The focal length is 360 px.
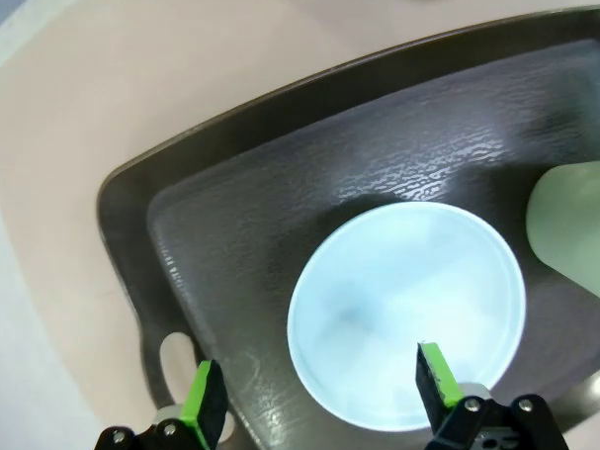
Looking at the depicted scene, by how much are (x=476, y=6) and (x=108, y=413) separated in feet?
1.273

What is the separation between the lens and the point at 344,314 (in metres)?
0.189

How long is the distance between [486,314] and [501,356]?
2.7 cm

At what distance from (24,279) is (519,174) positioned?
344 mm

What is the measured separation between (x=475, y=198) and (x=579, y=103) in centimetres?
12.2

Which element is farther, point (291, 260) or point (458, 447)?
point (291, 260)

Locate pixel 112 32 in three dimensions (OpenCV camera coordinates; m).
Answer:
(-0.119, -0.124, 0.184)

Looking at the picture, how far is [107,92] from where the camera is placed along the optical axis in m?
0.188

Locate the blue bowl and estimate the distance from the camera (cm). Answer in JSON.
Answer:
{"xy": [408, 305], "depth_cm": 18.9}

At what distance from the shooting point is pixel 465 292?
18.4 centimetres

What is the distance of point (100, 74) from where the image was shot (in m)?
0.187

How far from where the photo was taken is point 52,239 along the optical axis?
0.197 m

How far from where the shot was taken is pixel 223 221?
0.197m

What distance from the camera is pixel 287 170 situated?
0.194 m

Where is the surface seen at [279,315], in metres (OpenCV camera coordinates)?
(-0.012, 0.053, 0.205)

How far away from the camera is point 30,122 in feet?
0.615
